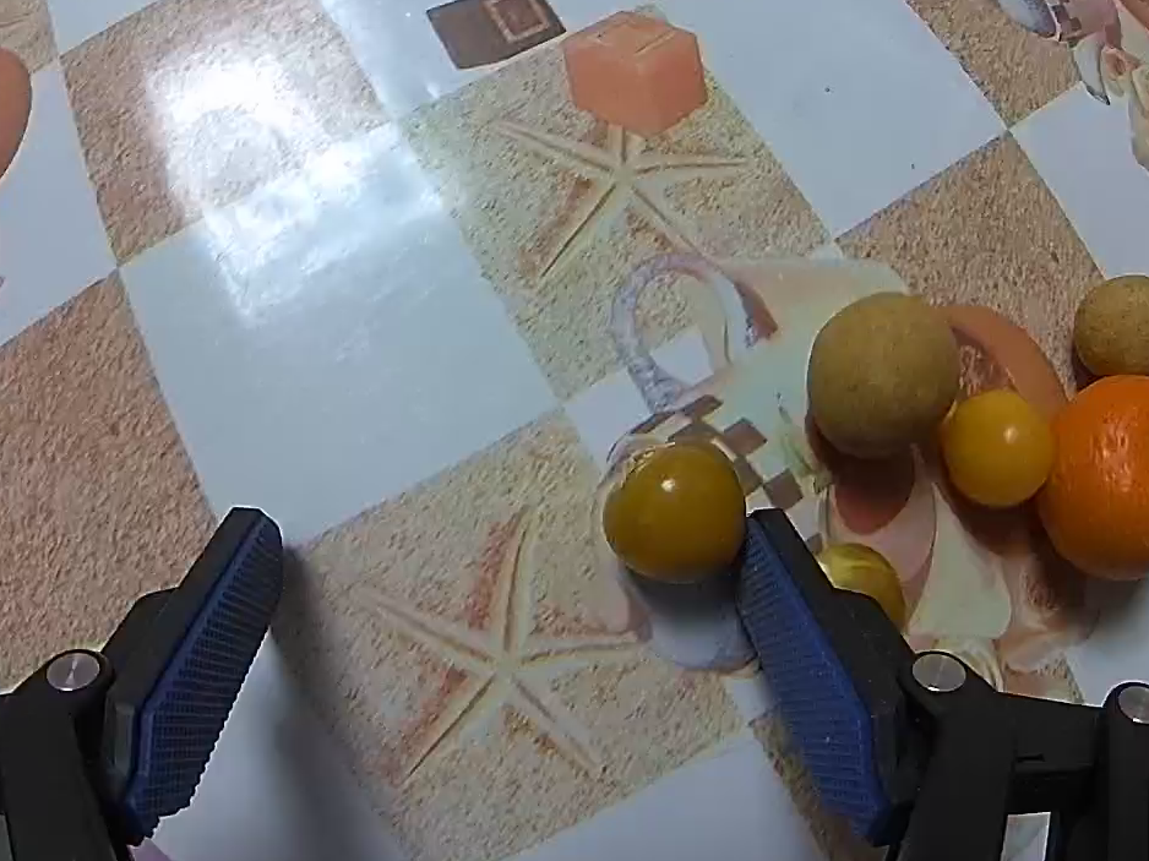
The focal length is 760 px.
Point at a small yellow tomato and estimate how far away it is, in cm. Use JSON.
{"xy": [671, 519], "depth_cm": 10.7}
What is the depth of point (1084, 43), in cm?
15.7
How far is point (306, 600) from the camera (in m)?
0.121
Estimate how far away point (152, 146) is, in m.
0.148
